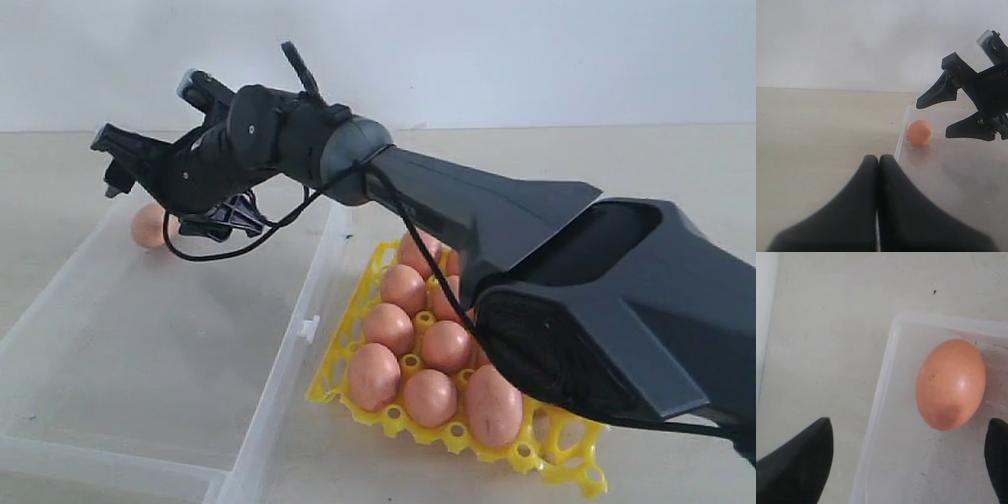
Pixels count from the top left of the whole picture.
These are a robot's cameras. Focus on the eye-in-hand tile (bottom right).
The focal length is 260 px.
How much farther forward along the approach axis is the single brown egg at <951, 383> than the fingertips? 26 mm
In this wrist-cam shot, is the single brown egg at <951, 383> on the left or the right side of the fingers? right
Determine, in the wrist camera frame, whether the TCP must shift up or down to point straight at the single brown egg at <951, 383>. up
